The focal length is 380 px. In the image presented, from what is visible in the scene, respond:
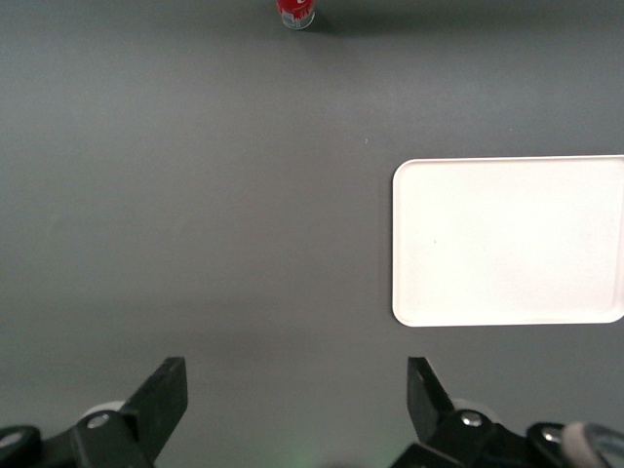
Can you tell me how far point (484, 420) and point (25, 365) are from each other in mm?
770

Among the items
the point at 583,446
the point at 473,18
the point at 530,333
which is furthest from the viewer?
the point at 530,333

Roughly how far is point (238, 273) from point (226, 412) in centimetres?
24.3

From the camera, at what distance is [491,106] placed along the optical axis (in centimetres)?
55.8

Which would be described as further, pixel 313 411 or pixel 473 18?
pixel 313 411

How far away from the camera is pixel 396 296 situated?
0.598 m

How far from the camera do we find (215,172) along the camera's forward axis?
0.577 m

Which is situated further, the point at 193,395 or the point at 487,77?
the point at 193,395

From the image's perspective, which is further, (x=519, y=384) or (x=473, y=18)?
(x=519, y=384)

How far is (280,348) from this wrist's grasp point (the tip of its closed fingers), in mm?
480

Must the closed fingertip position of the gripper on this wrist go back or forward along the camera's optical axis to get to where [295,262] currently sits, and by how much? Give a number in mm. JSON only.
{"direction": "forward", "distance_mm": 439}

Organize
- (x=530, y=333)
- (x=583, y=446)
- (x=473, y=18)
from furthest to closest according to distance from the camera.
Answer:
(x=530, y=333) → (x=473, y=18) → (x=583, y=446)

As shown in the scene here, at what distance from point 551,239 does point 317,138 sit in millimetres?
396

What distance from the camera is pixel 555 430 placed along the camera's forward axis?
86mm

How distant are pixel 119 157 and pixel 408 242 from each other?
0.466 m

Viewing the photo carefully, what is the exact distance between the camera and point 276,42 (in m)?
0.551

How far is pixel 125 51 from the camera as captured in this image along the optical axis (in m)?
0.556

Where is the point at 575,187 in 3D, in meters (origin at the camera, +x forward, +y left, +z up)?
(0.571, -0.398, 0.072)

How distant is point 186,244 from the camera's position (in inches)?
23.34

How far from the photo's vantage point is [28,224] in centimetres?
59.3

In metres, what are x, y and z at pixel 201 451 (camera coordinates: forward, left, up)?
(0.641, 0.198, -0.375)

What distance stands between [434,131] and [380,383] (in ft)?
1.353

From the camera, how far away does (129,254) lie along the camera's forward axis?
597mm

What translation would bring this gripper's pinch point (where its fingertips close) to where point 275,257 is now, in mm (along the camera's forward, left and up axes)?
(439, 55, 16)

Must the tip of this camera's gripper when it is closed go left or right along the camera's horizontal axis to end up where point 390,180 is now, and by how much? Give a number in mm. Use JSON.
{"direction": "right", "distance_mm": 123}

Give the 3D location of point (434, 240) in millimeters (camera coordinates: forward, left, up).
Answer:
(586, -184, -9)

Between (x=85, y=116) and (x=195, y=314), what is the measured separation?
1.149 ft
